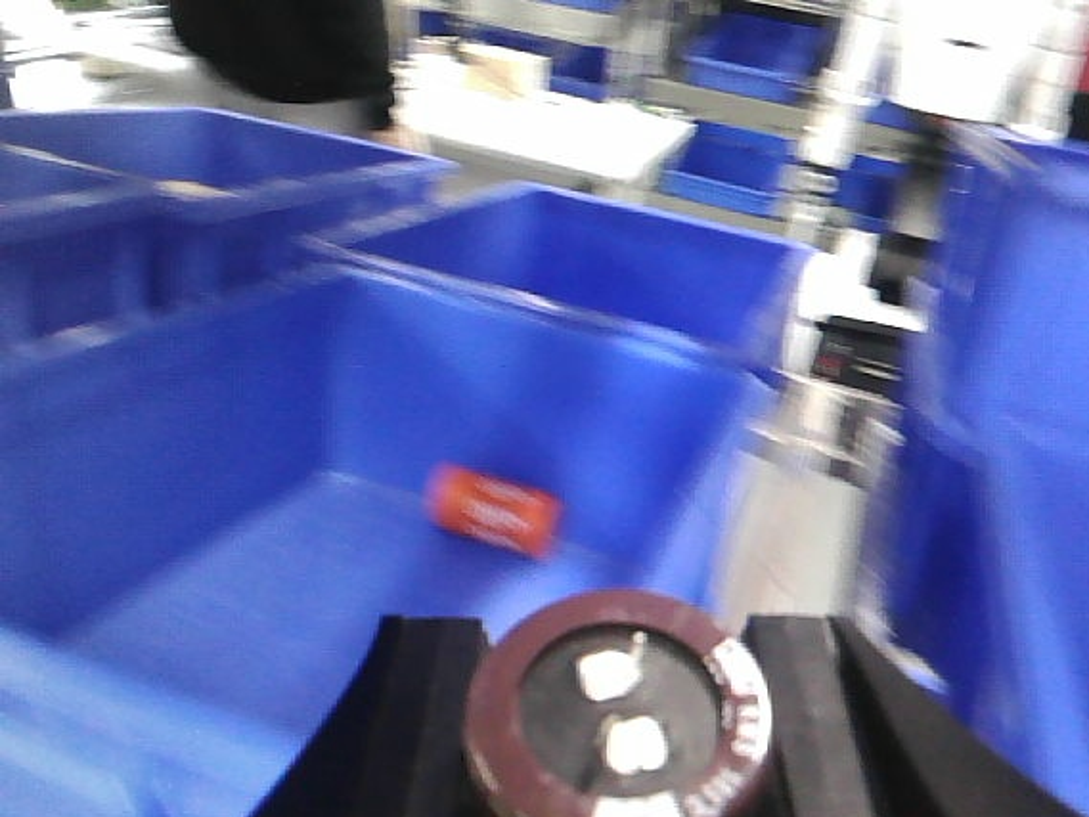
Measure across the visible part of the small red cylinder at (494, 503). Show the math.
Physical size ≈ 4.5 cm
Edges: (482, 543), (502, 479)
Apparent size = sqrt((502 - 482)^2 + (543 - 479)^2) = 67 px
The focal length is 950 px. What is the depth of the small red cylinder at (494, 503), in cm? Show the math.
Depth = focal length * physical size / apparent size = 950 * 4.5 / 67 = 63.8 cm
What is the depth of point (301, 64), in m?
1.270
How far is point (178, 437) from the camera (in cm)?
51.8
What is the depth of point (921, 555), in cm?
61.7
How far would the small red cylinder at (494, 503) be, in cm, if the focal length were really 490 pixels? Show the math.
Depth = focal length * physical size / apparent size = 490 * 4.5 / 67 = 32.9 cm
